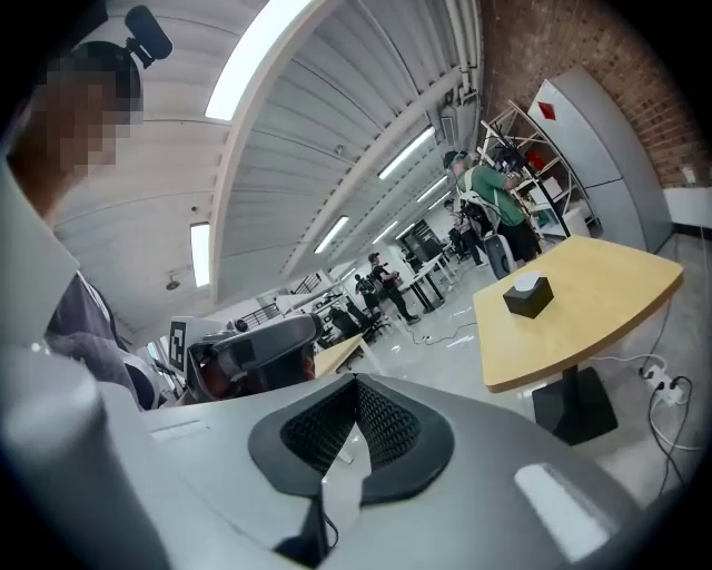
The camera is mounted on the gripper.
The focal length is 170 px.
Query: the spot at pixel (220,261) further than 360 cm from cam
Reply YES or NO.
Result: NO
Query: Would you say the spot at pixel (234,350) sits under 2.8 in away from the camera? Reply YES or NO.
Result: NO
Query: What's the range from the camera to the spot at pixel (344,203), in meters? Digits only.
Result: 2.949
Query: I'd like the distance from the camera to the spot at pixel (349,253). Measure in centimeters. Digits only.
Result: 506.5
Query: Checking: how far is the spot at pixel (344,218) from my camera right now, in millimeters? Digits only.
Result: 3183
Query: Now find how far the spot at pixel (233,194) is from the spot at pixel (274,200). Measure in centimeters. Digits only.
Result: 62.2
